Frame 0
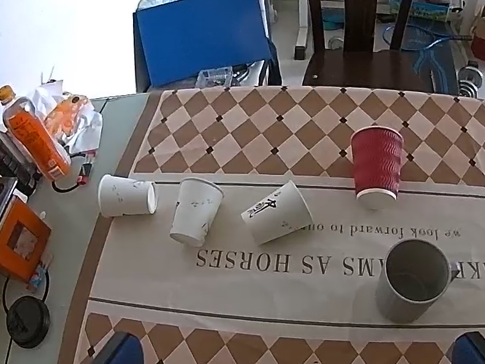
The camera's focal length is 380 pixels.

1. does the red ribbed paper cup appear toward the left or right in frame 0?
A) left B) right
B)
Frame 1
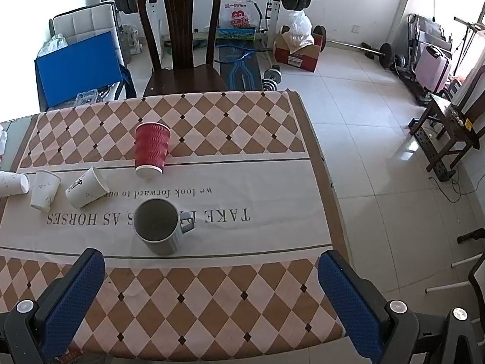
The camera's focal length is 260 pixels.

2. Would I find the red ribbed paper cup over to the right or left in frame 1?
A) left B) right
A)
